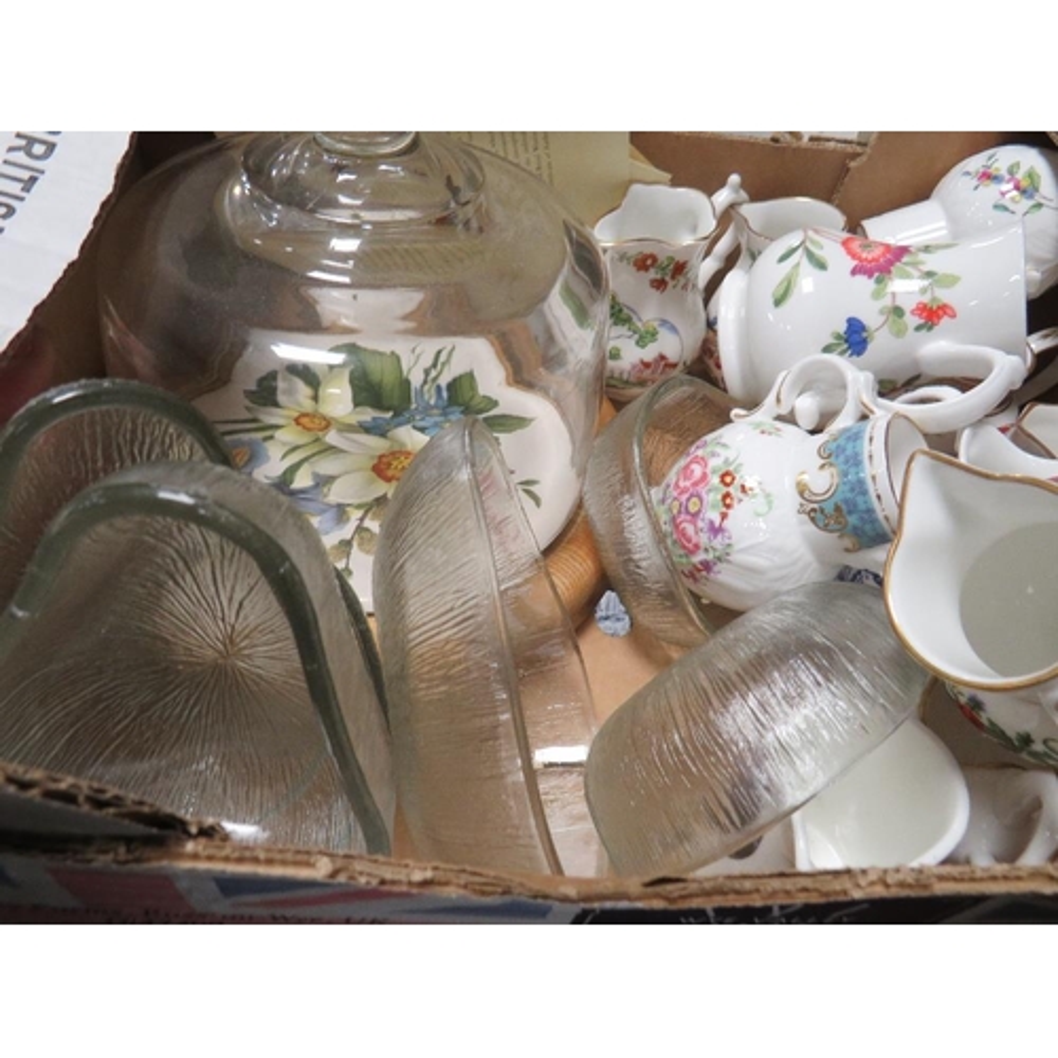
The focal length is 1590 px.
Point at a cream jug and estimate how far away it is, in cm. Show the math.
Position in the image: (786, 494)
Edges: (673, 563), (906, 417)
Span in pixels = √((906 − 673)² + (563 − 417)²) = 275 px
Actual span ≈ 9.3 cm
Depth = focal length × actual span ÷ span in pixels = 1590 × 9.3 ÷ 275 = 53.8 cm
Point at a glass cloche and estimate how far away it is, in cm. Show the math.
Position in the image: (362, 316)
Edges: (100, 248), (599, 379)
Span in pixels = √((599 − 100)² + (379 − 248)²) = 516 px
Actual span ≈ 18.4 cm
Depth = focal length × actual span ÷ span in pixels = 1590 × 18.4 ÷ 516 = 56.7 cm
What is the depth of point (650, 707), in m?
0.485
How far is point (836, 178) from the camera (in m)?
0.654
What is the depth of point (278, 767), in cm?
46.6
